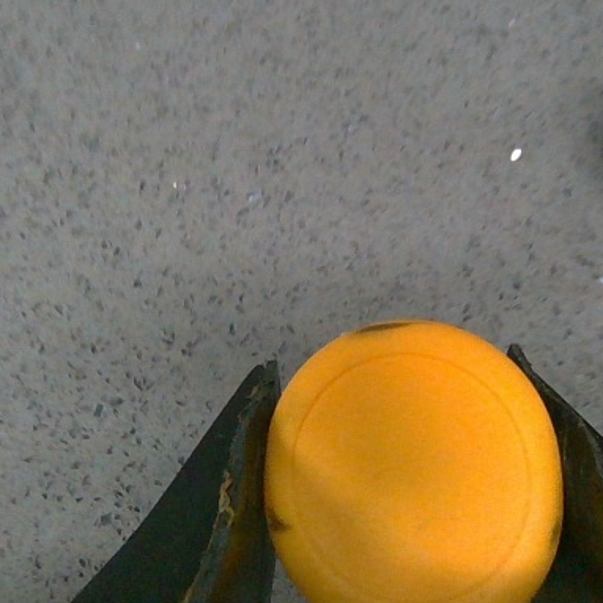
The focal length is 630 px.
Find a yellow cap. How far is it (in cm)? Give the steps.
Pixel: (413, 471)
Opposite edges: (266, 466), (559, 466)
Size in the image = 559 − 266 = 293 px
Real size ≈ 3.5 cm
Depth = focal length × real size ÷ size in the image = 630 × 3.5 ÷ 293 = 7.5 cm
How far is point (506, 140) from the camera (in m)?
0.22
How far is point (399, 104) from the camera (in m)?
0.22
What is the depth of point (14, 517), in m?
0.16
